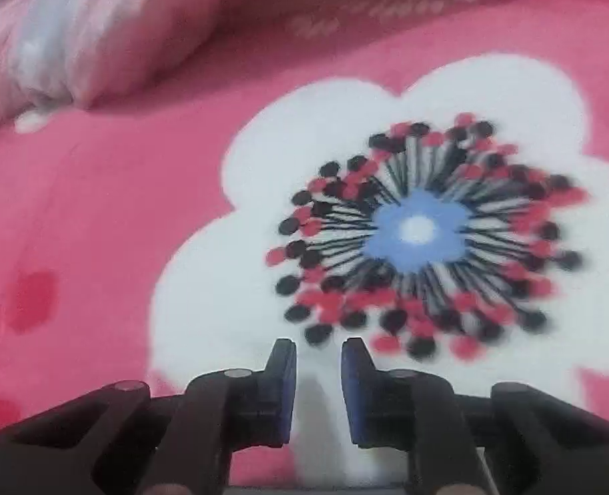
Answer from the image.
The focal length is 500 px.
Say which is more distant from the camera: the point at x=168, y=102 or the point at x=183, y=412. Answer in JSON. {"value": "point at x=168, y=102"}
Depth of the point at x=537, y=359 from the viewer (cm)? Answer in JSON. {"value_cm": 14.6}
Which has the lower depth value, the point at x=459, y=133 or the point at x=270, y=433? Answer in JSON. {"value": "point at x=270, y=433"}
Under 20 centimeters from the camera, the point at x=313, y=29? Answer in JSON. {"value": false}
